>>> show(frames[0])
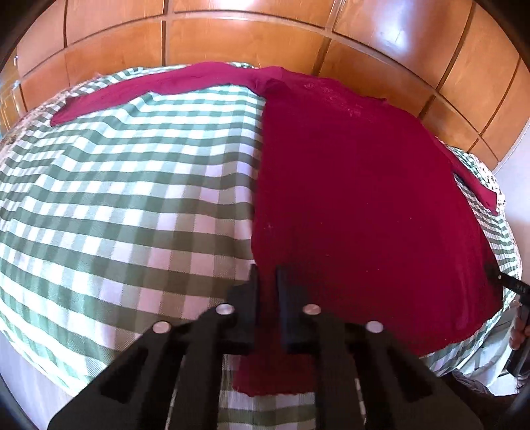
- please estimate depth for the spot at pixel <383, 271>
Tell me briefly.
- The spot at pixel <383, 271> sits 5 inches from the camera.
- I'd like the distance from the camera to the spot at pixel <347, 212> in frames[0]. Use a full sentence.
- The spot at pixel <347, 212> in frames[0] sits 6 inches from the camera.
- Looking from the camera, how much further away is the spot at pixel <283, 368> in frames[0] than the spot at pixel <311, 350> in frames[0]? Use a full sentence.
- The depth offset of the spot at pixel <283, 368> in frames[0] relative to the spot at pixel <311, 350> in frames[0] is 1 inch.
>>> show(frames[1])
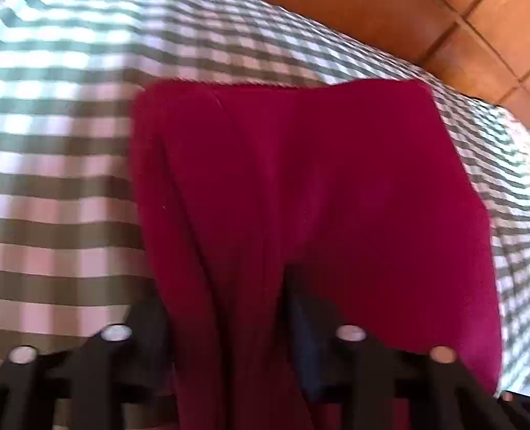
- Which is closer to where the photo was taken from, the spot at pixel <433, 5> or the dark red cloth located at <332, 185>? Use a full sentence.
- Between the dark red cloth located at <332, 185> and the spot at pixel <433, 5>, the nearer to the camera turns out to be the dark red cloth located at <332, 185>.
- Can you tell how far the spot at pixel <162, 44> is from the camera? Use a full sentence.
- Relative to the camera, the spot at pixel <162, 44> sits at a depth of 9 inches.
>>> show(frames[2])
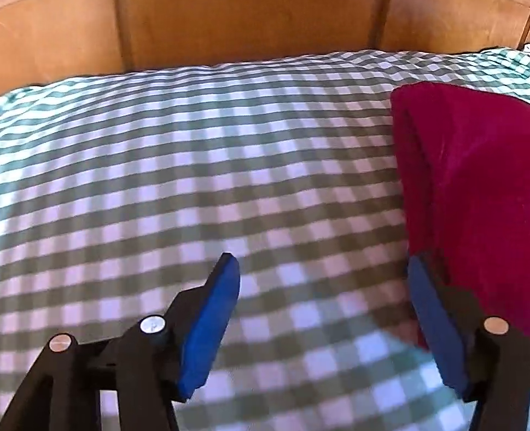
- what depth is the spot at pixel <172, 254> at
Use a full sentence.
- Along the camera's viewing axis, the spot at pixel <172, 254> is 8 inches out.
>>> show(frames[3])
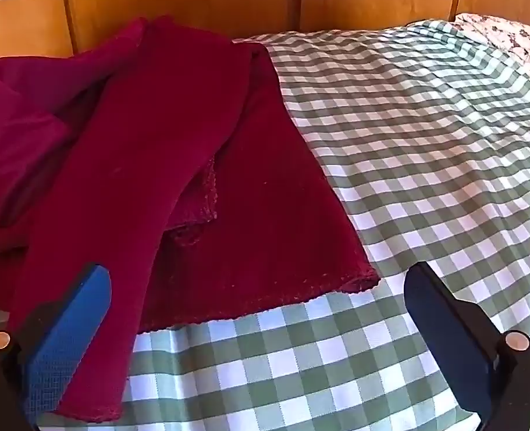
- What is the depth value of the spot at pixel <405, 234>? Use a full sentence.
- The spot at pixel <405, 234> lies at roughly 10 inches from the camera.
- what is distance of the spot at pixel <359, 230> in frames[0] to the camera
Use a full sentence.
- The spot at pixel <359, 230> in frames[0] lies at roughly 5 inches from the camera.
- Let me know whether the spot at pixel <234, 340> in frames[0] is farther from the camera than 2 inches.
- yes
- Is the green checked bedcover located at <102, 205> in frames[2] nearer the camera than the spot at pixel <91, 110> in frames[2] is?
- yes
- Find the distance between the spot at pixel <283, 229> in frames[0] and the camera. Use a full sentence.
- The depth of the spot at pixel <283, 229> in frames[0] is 5 inches.
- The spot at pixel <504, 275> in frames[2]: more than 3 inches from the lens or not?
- yes
